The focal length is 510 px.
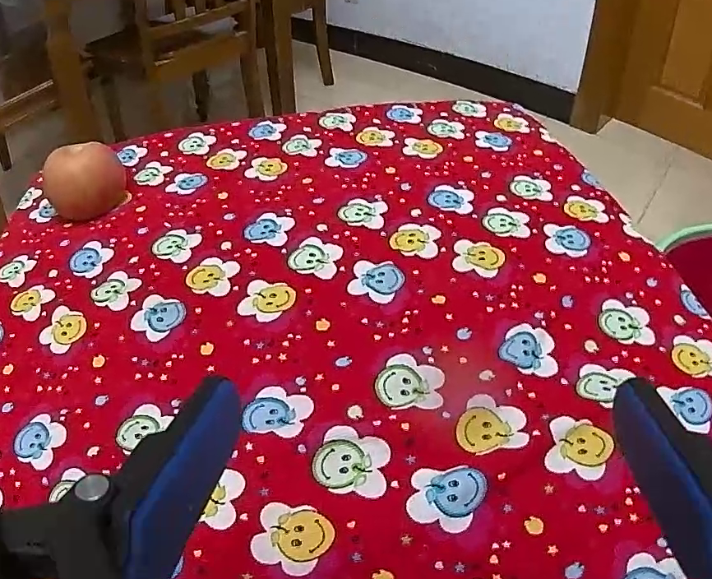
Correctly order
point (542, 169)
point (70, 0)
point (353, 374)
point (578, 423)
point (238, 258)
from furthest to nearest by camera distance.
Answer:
point (70, 0)
point (542, 169)
point (238, 258)
point (353, 374)
point (578, 423)

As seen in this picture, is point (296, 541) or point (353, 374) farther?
point (353, 374)

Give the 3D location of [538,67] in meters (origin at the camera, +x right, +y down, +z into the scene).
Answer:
(0.657, -0.815, 1.639)

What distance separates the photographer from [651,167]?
57.84 inches

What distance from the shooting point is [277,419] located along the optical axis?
25.7 centimetres

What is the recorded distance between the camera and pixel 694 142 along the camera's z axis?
4.975 feet

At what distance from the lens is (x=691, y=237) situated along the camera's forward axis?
1.352 feet

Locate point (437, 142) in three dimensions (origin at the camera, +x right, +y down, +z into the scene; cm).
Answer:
(7.6, -13.9, 46.3)

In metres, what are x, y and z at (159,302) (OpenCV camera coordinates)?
(-0.132, 0.010, 0.321)

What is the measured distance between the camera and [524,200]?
1.281ft

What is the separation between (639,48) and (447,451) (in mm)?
1842

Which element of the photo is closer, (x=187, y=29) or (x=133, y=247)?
(x=133, y=247)

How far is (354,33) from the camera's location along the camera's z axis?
6.938 feet

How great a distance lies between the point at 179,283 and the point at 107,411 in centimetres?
10.7

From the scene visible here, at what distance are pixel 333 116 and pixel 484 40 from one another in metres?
1.536

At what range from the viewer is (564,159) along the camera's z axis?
43.7 cm

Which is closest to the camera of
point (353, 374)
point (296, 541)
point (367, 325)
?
point (296, 541)

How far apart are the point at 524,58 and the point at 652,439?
1.888 m

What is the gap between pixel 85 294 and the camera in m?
0.326

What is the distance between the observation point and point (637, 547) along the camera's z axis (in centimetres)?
18.9

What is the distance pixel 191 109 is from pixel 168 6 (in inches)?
28.70

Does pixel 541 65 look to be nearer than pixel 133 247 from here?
No

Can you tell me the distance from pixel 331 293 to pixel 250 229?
0.095m
